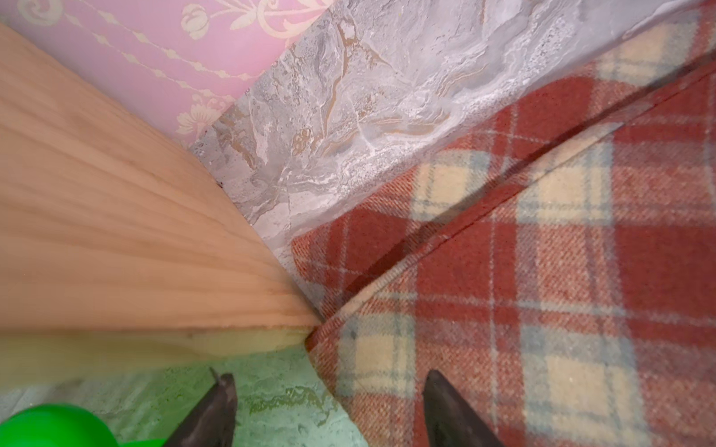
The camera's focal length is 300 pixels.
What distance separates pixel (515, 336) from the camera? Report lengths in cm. 16.8
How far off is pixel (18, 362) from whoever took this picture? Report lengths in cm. 4.7
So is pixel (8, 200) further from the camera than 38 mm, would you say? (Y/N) Y.
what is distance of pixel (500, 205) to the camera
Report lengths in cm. 19.0
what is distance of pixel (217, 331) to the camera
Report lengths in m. 0.095
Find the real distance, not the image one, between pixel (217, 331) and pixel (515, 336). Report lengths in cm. 15.0
